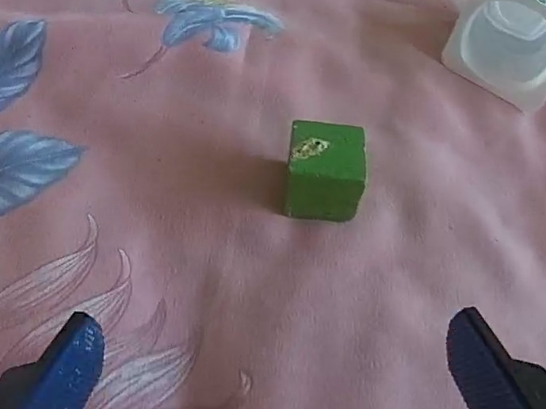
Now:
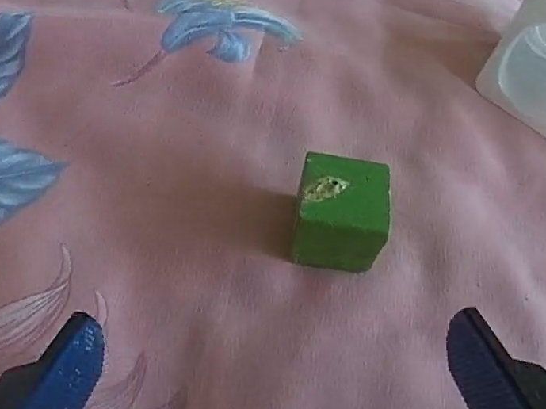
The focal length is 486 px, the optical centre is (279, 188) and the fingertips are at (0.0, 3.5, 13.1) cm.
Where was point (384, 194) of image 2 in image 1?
[360, 150]
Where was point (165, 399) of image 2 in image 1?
[184, 337]
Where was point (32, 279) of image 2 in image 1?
[63, 243]
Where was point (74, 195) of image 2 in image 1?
[94, 172]
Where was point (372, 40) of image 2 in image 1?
[348, 27]
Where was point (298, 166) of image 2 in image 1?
[287, 135]
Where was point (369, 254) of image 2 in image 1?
[351, 203]
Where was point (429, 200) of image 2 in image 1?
[403, 157]
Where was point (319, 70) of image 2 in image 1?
[301, 54]
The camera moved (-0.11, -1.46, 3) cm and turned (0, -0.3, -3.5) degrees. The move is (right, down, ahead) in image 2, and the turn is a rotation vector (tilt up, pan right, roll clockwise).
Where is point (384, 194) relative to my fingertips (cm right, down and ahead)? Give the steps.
In image 1: (360, 150)
Lens distortion: small
Without the rotation = (360, 150) rotated by (0, 0.3, 3.5) degrees = (365, 155)
Disparity in y = 155 - 194 = -39 px
Pixels from centre = 155 - 188 = -33 px
Depth = (focal length * move down - pixels from centre * move ahead) / disparity = (486 * (-1.46) - (-33) * 3) / (-39) = (-709.56 - (-99)) / (-39) = -610.56 / (-39) = 15.7 cm
Right of the camera = (x - centre x) * depth / focal length = (384 - 279) * 15.7 / 486 = 3.4 cm
Down from the camera = (y - centre y) * depth / focal length = (194 - 188) * 15.7 / 486 = 0.2 cm
Offset = (right, down, depth) - fingertips = (3.4, 0.2, 15.7) - (0.0, 3.5, 13.1) = (3.4, -3.3, 2.6) cm
Would the fingertips close on that exact spot? no
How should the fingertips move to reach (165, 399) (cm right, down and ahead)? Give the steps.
In image 1: (184, 337)
Lens distortion: too large to triangulate
Depth by eye: about 13.8 cm
Right of the camera: about -3.5 cm
Down from the camera: about 6.5 cm
Offset = (right, down, depth) - fingertips = (-3.5, 6.5, 13.8) - (0.0, 3.5, 13.1) = (-3.5, 3.0, 0.7) cm
Would the fingertips close on that exact spot? no
